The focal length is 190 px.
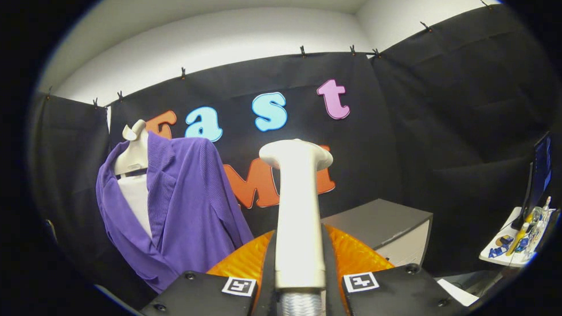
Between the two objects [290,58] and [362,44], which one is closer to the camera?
[290,58]

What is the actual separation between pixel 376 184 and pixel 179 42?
2032 mm

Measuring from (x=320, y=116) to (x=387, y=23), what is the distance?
4.605 ft

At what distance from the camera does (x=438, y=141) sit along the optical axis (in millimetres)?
848

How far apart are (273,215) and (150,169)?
0.83m

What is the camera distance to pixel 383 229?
1.631ft

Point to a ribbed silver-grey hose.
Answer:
[300,315]

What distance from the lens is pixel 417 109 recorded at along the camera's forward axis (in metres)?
0.95

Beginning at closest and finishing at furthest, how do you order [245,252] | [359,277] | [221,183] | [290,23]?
[359,277] → [245,252] → [221,183] → [290,23]

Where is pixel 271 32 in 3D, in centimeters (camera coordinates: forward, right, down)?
(124.0, -11.6, -120.6)

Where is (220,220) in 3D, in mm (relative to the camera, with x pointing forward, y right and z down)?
(382, -137, 158)

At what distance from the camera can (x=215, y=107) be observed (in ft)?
3.46

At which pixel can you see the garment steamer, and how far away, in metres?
[297, 209], 0.121 metres

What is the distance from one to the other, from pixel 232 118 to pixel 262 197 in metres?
0.56

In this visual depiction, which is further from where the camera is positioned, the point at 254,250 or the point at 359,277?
the point at 254,250

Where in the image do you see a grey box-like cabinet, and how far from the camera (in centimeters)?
(393, 226), 48.9 centimeters

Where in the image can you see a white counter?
(495, 246)

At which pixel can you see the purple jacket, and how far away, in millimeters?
(186, 209), 370 millimeters

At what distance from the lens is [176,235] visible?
1.150 ft

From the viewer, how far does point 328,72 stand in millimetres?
1152

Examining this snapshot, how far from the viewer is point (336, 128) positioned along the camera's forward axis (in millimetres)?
1129

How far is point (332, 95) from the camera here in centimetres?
113.9

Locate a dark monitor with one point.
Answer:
(541,175)
